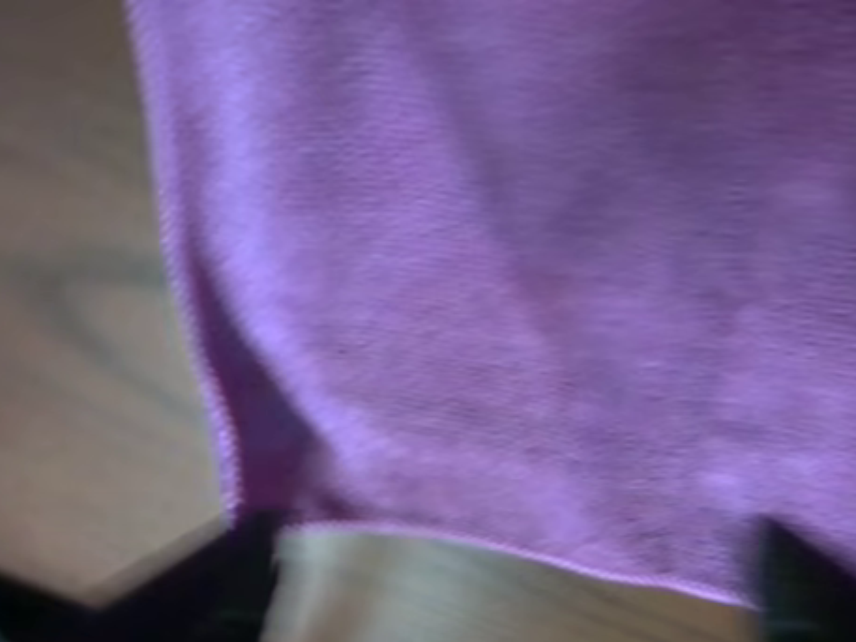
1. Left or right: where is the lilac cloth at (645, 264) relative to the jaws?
It's right for the lilac cloth at (645, 264).
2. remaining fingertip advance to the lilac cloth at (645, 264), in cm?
About 6.1cm.
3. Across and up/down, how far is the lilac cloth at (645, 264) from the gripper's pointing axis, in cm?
It's 3.0cm to the right and 2.8cm up.
